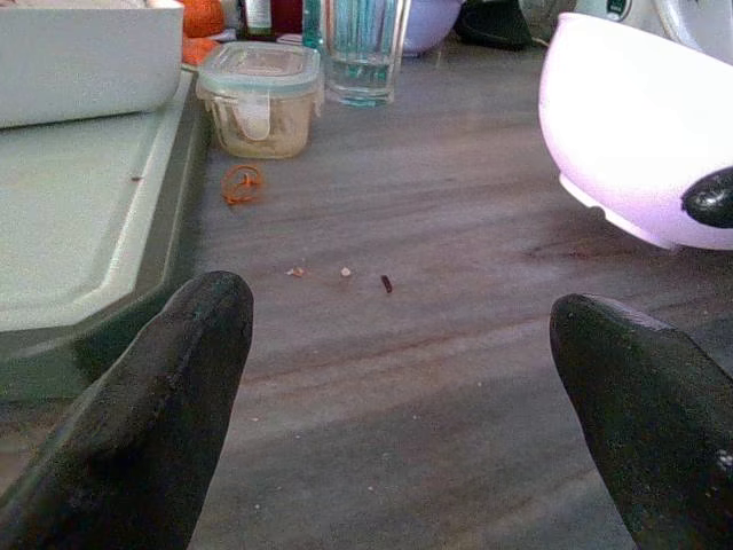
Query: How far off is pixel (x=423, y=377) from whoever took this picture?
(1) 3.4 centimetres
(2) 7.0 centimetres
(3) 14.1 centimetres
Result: (3) 14.1 centimetres
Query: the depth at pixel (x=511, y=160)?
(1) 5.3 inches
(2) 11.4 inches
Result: (2) 11.4 inches
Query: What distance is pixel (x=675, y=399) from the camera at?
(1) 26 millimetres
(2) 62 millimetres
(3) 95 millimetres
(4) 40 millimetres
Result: (2) 62 millimetres
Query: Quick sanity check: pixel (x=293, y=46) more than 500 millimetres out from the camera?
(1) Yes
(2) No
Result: (2) No
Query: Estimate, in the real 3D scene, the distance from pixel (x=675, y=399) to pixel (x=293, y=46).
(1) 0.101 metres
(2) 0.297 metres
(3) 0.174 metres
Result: (2) 0.297 metres
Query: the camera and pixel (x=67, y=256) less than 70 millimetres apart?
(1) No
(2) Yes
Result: (1) No
